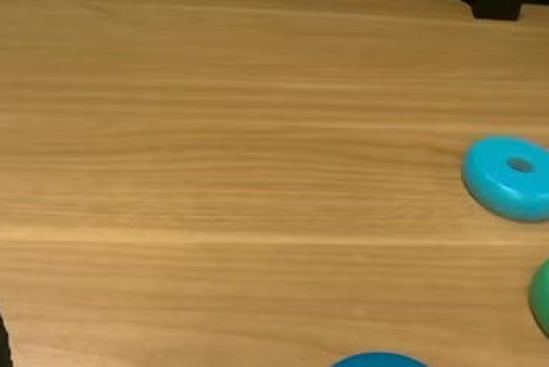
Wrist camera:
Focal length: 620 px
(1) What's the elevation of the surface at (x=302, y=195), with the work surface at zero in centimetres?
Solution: 0.0 cm
